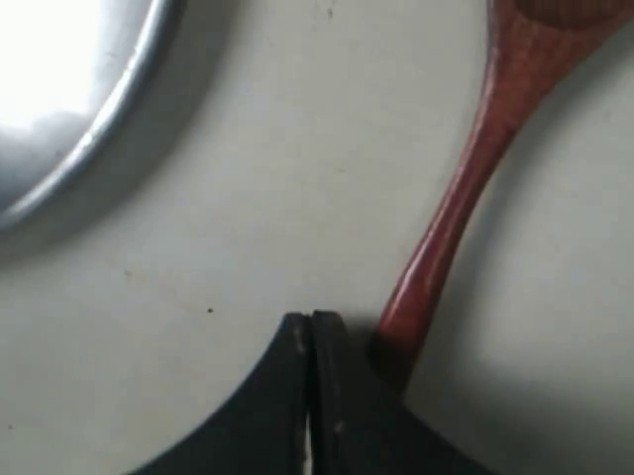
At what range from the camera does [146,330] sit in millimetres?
144

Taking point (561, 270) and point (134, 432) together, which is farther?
point (134, 432)

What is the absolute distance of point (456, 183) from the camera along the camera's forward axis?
118 mm

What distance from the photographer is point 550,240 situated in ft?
0.411

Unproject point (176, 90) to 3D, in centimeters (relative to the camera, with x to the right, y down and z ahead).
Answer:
(-3.9, -3.6, 13.8)

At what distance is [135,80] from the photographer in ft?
0.411

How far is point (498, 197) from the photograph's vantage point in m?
0.127

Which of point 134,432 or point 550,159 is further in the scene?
point 134,432

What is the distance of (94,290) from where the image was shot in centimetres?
14.6

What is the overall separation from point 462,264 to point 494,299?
12 mm

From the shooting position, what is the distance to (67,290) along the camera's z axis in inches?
5.78

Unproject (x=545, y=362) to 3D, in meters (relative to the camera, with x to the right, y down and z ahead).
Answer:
(0.059, 0.038, 0.127)

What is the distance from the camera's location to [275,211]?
13.6 cm

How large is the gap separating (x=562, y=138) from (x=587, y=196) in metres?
0.016

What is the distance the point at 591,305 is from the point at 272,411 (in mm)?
91

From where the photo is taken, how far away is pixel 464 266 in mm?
129

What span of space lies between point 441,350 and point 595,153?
6.3cm

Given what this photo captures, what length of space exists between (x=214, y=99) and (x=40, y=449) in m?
0.120

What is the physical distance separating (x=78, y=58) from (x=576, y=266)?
0.145m

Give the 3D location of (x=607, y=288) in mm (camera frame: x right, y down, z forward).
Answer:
(73, 18, 124)
